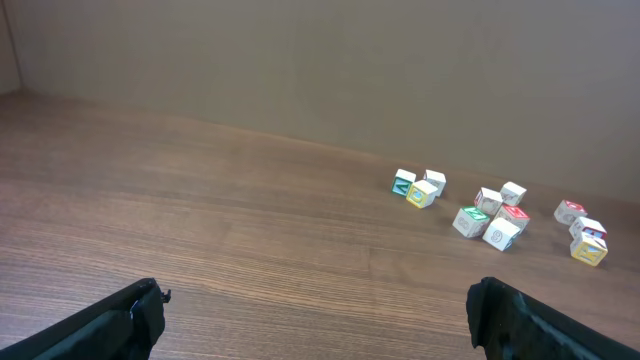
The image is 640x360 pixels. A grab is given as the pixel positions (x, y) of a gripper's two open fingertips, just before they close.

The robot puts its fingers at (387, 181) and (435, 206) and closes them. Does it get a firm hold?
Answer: Yes

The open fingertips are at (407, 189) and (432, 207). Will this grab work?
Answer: No

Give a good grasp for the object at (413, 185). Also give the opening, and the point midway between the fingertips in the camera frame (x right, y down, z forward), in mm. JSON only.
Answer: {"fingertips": [[388, 182], [436, 203]], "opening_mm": 80, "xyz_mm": [143, 19, 511]}

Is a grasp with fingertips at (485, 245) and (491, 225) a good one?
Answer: Yes

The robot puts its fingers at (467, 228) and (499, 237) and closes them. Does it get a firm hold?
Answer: No

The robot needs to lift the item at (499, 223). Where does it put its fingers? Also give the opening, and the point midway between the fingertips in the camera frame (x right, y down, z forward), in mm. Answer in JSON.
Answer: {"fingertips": [[451, 220], [517, 248]], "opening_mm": 90, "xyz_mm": [225, 73, 447]}

